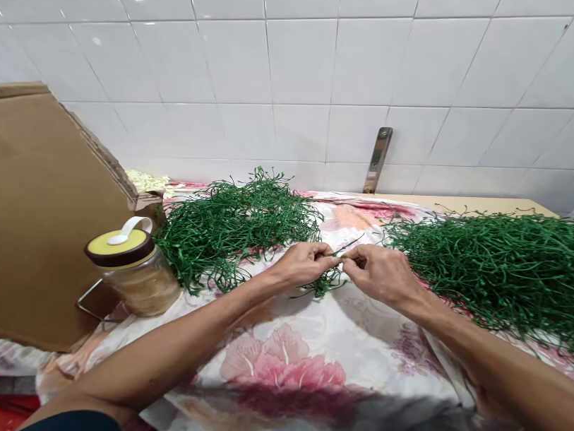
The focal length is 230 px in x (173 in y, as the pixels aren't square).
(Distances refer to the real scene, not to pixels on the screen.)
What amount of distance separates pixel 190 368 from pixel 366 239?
15.93 inches

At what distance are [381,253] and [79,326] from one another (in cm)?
44.3

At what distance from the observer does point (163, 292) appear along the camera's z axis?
371 mm

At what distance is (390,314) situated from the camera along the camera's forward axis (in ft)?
1.151

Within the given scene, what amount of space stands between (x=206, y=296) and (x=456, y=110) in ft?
2.527

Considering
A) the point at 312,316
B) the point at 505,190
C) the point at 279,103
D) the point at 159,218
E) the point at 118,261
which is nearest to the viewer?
the point at 118,261

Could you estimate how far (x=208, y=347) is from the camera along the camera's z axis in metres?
0.297

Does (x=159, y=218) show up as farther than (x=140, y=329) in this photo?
Yes

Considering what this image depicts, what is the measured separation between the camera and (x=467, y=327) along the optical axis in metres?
0.252

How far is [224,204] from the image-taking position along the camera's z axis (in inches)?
20.31

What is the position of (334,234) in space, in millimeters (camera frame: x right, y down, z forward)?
(115, 57, 532)

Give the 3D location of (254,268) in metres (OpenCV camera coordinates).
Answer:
(-0.060, 0.135, 0.457)

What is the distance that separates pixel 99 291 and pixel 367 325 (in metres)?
0.406

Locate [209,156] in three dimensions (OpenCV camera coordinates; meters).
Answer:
(-0.236, -0.242, 0.720)

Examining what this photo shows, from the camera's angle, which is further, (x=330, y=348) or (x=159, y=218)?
(x=159, y=218)

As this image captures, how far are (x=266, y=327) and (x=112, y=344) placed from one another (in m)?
0.210

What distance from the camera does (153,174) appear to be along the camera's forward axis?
0.819 metres

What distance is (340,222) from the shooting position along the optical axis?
0.572m

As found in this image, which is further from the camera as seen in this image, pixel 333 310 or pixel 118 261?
pixel 333 310

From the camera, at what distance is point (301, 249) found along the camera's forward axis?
1.120ft

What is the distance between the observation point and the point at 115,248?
0.940ft

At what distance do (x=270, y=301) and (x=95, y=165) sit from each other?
378 mm

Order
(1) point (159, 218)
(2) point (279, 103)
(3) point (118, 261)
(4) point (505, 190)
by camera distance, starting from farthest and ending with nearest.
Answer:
(4) point (505, 190)
(2) point (279, 103)
(1) point (159, 218)
(3) point (118, 261)
